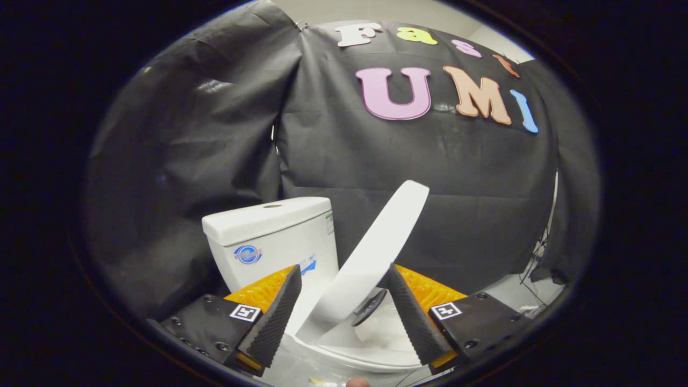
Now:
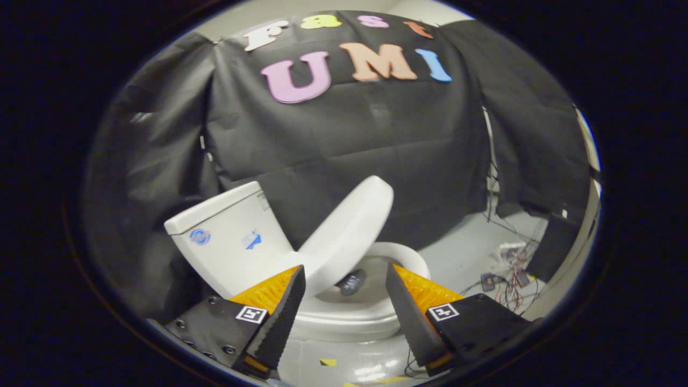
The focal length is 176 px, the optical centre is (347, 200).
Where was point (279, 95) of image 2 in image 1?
[372, 105]
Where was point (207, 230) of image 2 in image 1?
[260, 248]
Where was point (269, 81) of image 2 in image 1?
[363, 86]
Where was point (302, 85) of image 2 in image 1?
[399, 101]
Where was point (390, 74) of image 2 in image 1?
[489, 114]
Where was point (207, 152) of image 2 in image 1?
[275, 145]
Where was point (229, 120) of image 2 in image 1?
[308, 117]
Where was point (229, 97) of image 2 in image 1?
[314, 92]
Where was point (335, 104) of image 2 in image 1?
[428, 132]
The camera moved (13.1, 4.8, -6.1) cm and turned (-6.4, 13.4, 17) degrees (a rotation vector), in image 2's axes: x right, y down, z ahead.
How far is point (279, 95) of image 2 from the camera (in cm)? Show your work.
Same point in image 1: (372, 105)
Lens distortion: too large to triangulate
Depth ~ 60.2 cm
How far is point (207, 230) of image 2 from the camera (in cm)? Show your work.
Same point in image 1: (260, 248)
Lens distortion: too large to triangulate
Depth ~ 30.1 cm
